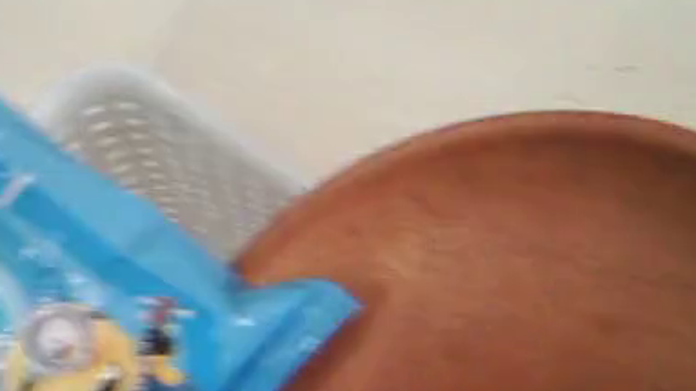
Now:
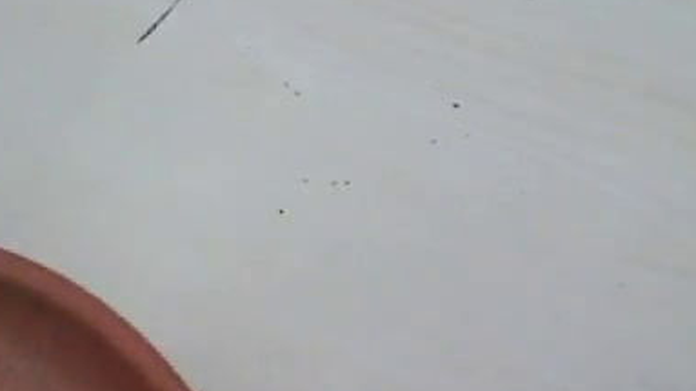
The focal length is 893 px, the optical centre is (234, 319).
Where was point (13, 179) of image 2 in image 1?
[269, 78]
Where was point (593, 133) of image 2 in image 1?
out of view
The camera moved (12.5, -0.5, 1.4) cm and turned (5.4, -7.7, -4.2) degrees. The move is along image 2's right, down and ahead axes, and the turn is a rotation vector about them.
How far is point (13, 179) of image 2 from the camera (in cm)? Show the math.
Match in image 1: (269, 78)
Lens distortion: small
Without the rotation = (269, 78) rotated by (-5.4, 7.7, 4.2) degrees = (403, 171)
Shift in x = 403 - 13 = 390 px
Pixels from centre = 403 - 234 = 169 px
Depth = (focal length * move right - pixels from centre * move ahead) / shift = (893 * 12.5 - 169 * 1.4) / 390 = (11162.5 - 236.6) / 390 = 10925.9 / 390 = 28.0 cm
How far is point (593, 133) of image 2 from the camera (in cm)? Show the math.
Match in image 1: out of view, so can't triangulate
Depth by eye ≈ 24.4 cm
